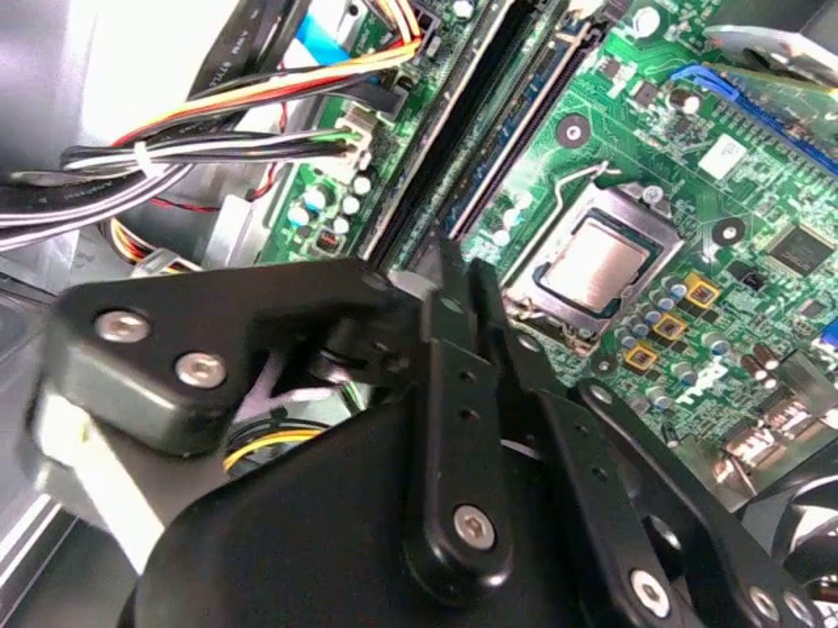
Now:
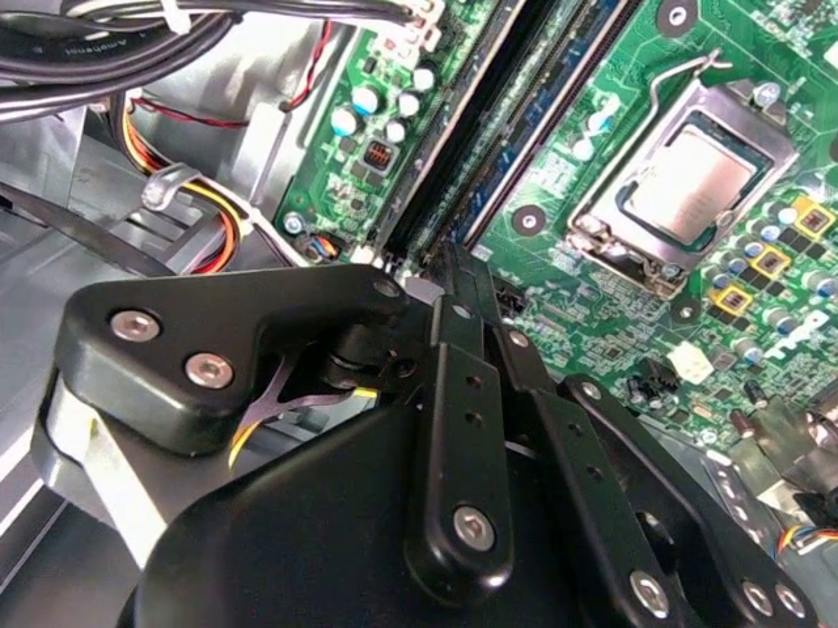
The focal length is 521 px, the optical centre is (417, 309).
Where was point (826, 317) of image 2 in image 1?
[725, 369]
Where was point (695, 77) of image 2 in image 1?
[591, 181]
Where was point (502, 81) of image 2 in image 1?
[430, 181]
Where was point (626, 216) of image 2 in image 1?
[543, 290]
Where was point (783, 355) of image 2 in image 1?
[692, 400]
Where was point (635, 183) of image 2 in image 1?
[548, 263]
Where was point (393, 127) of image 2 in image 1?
[339, 222]
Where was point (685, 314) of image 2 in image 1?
[603, 367]
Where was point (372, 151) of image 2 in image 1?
[323, 237]
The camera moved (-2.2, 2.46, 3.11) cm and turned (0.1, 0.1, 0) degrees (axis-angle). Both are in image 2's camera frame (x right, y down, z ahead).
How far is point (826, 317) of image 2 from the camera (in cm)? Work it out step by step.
Match in image 1: (725, 369)
Lens distortion: small
Corrected for the turn = (725, 369) rotated by (-0.1, -0.1, 0) degrees = (724, 370)
Parallax in x = 724 − 826 = -102 px
Pixels from centre = 724 − 417 = 307 px
Depth = (focal length × move right − pixels from centre × move ahead) ÷ parallax = (521 × (-2.2) − 307 × 3.11) ÷ (-102) = (-1146.2 − 954.77) ÷ (-102) = -2100.97 ÷ (-102) = 20.6 cm
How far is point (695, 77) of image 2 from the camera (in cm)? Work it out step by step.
Match in image 1: (591, 181)
Lens distortion: small
Corrected for the turn = (591, 181) rotated by (-0.1, -0.1, 0) degrees = (590, 182)
Parallax in x = 590 − 695 = -105 px
Pixels from centre = 590 − 417 = 173 px
Depth = (focal length × move right − pixels from centre × move ahead) ÷ parallax = (521 × (-2.2) − 173 × 3.11) ÷ (-105) = (-1146.2 − 538.03) ÷ (-105) = -1684.23 ÷ (-105) = 16.0 cm
